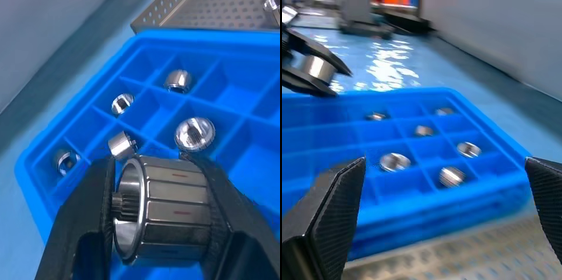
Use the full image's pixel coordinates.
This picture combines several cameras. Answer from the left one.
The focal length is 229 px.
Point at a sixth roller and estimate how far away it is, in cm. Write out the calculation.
Pixel: (160, 210)
Endpoints: (160, 264), (163, 158)
Size in the image = √((163 - 160)² + (264 - 158)²) = 106 px
Real size ≈ 3.3 cm
Distance from the camera = focal length · real size / size in the image = 229 · 3.3 / 106 = 7.1 cm
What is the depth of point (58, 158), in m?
0.270
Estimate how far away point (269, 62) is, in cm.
17.4
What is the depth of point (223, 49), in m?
0.199
